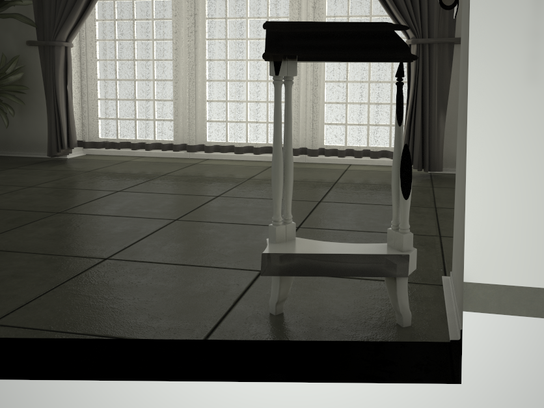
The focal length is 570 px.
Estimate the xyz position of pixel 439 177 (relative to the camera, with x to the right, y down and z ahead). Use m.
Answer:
(1.17, -0.18, 3.96)

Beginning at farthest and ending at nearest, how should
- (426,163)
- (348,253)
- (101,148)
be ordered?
1. (101,148)
2. (426,163)
3. (348,253)

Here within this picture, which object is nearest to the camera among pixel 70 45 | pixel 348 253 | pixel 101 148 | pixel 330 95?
pixel 348 253

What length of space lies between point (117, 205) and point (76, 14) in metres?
2.04

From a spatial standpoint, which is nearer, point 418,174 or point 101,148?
point 418,174

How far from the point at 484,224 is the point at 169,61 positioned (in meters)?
3.24

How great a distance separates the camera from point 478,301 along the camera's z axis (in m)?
1.89

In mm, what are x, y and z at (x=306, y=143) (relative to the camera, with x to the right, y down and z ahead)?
(260, -460, 4355)

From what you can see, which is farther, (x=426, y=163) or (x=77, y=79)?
(x=77, y=79)

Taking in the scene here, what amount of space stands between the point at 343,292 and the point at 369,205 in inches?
50.9

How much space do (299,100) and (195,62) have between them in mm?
864

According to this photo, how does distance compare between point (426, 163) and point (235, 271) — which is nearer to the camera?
point (235, 271)

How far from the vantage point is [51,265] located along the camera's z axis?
6.80 feet

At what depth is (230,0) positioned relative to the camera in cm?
424

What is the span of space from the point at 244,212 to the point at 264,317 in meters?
1.30

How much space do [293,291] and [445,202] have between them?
5.29 feet

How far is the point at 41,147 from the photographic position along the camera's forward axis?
16.2 ft

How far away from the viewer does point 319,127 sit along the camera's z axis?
4.22 m

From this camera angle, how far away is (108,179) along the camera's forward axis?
3847mm

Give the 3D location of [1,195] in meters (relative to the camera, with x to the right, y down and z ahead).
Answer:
(-1.52, -0.05, 3.30)

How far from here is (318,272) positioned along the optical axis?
59.3 inches

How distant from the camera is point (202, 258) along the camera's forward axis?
2146 millimetres

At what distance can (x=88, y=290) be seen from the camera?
1834 mm
